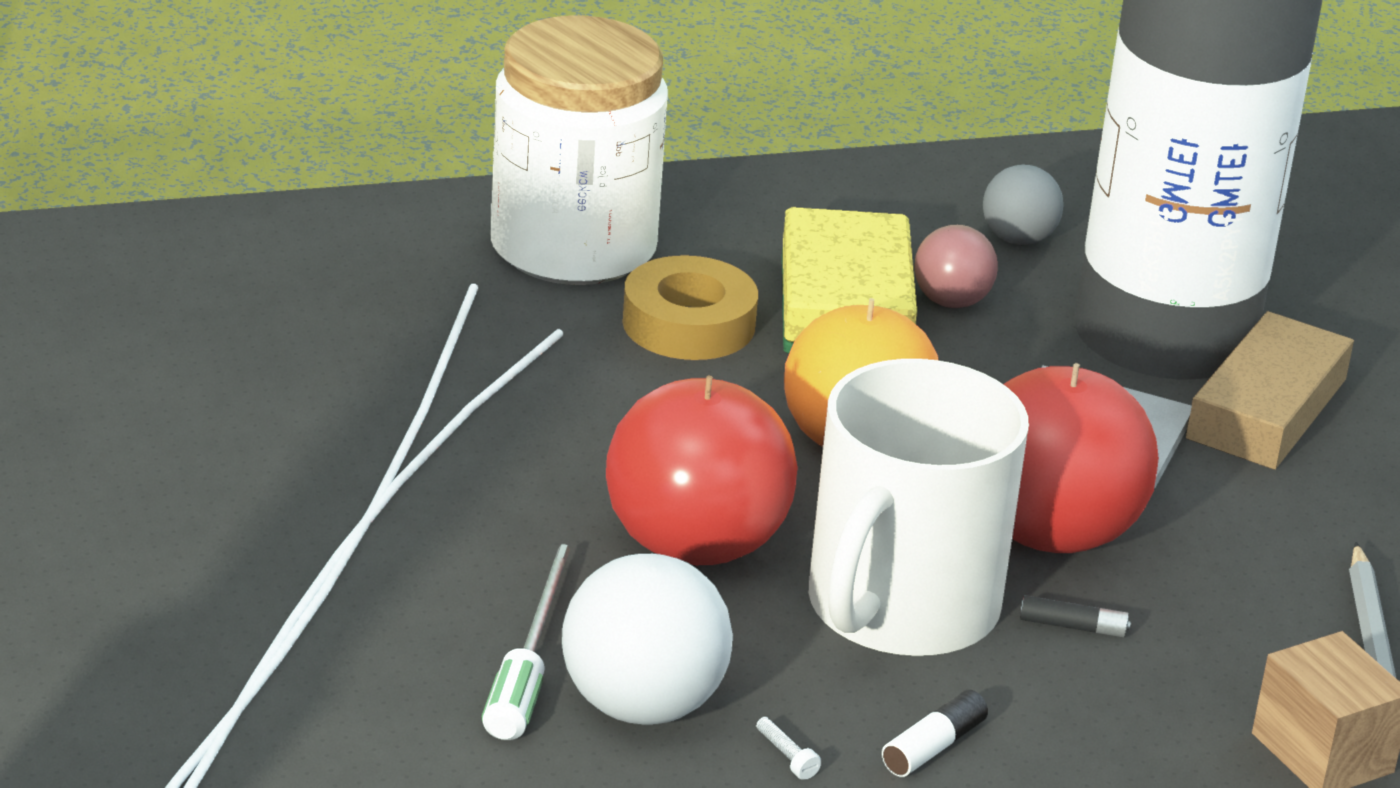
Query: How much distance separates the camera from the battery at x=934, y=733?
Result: The battery at x=934, y=733 sits about 1.27 meters away.
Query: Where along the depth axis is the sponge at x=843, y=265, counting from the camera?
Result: 1.54 meters from the camera.
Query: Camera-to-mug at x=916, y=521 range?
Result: I'd estimate 1.29 meters.
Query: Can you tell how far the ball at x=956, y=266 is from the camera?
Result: I'd estimate 1.54 meters.
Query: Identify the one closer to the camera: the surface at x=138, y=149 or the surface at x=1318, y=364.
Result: That's the surface at x=1318, y=364.
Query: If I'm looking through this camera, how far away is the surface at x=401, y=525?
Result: Estimated at 1.38 meters.
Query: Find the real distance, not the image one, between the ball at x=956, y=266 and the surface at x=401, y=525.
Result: 0.32 meters or so.
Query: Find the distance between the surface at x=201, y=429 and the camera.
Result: I'd say 1.43 meters.
